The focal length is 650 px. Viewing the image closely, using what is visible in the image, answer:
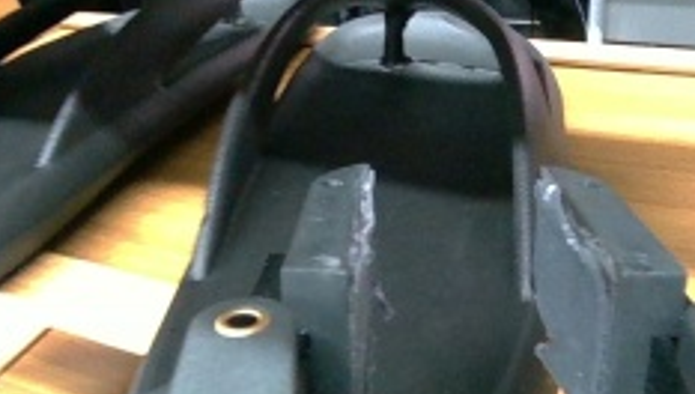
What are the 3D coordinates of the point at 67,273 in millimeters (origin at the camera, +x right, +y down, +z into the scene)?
(-89, 24, 216)

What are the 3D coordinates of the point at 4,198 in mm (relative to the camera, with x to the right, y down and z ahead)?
(-104, 0, 206)

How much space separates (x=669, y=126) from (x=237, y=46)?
0.188m

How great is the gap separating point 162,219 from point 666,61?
229 mm

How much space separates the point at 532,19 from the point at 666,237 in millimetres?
2003

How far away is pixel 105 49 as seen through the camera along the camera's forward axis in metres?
0.243

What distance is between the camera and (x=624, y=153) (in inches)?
9.25

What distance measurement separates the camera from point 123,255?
223 millimetres

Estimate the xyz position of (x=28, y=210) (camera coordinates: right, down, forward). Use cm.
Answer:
(-9.8, 0.4, 20.8)

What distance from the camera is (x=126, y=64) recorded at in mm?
243

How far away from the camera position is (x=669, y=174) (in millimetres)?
220

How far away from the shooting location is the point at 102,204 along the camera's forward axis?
0.248 m

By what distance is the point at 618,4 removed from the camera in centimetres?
161.2

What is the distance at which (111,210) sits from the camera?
244 mm

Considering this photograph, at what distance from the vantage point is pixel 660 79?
27.8 cm

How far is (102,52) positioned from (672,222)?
0.675 ft

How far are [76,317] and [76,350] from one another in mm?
277
